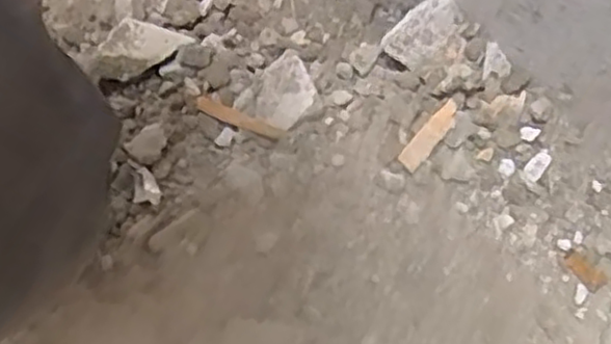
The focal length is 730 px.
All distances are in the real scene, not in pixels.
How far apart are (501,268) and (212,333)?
21.5cm

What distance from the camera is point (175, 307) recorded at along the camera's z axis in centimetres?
51.7

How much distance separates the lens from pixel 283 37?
0.596 meters

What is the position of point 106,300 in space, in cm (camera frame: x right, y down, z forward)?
(-14.1, 9.1, 52.3)

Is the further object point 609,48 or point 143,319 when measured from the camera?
point 143,319

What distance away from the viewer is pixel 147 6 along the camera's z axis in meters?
0.619

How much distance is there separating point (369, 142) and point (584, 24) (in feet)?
0.581

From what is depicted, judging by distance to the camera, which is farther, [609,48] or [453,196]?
[453,196]

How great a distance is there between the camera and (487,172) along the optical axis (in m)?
0.546

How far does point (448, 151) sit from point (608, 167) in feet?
0.393

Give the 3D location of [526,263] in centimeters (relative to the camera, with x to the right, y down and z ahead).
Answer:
(16.4, 6.8, 53.5)

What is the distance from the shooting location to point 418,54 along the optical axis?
0.550 m

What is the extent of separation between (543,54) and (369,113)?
0.445 feet

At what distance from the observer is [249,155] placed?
1.879 feet

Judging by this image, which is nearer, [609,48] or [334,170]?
[609,48]

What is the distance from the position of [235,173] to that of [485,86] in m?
0.201

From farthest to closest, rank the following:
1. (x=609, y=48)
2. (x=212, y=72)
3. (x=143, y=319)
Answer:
(x=212, y=72)
(x=143, y=319)
(x=609, y=48)

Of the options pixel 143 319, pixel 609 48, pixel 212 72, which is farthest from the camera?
pixel 212 72

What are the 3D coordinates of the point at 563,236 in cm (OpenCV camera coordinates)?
(19.2, 4.8, 53.6)

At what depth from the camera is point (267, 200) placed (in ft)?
1.841

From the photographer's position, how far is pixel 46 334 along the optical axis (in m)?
0.501

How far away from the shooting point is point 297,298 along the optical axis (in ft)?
1.710

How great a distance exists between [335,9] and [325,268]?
0.220 metres
